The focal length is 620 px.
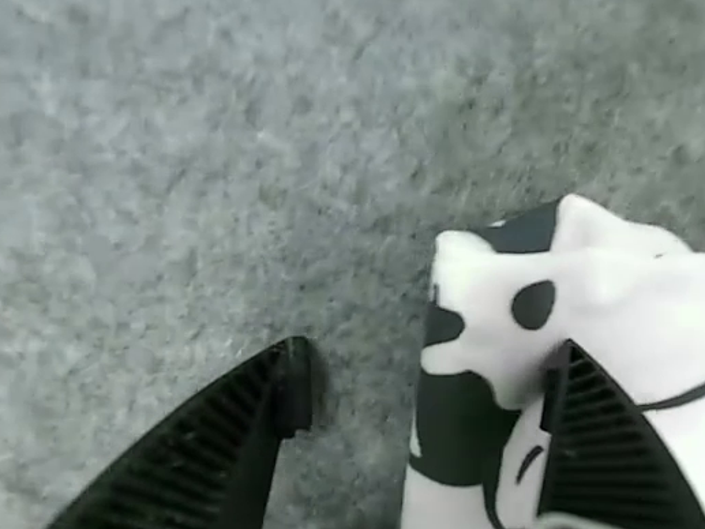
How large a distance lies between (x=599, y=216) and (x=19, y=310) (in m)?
0.114

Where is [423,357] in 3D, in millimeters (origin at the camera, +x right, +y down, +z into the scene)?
(14, 18, 122)

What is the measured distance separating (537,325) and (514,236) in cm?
1.8

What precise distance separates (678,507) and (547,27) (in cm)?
9.2

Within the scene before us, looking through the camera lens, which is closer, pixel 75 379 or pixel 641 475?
pixel 641 475

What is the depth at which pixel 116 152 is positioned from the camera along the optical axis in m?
0.118

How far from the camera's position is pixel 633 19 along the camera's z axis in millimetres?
131

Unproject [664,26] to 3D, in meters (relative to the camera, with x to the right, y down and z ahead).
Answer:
(0.066, -0.050, 0.132)

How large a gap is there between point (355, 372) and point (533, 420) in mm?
37

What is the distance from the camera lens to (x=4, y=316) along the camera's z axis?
120 mm

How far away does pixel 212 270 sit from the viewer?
0.125 meters

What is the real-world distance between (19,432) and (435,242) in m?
0.093

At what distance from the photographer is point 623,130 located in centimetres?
13.5

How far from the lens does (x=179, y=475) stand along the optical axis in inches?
3.56

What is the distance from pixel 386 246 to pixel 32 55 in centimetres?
7.7

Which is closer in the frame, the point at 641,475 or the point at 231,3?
the point at 641,475

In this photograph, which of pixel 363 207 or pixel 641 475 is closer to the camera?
pixel 641 475

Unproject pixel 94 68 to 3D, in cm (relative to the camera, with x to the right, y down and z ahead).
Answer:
(-4.8, -3.7, 11.4)

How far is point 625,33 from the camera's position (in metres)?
0.131

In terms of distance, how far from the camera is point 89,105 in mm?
115

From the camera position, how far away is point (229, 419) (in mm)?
104
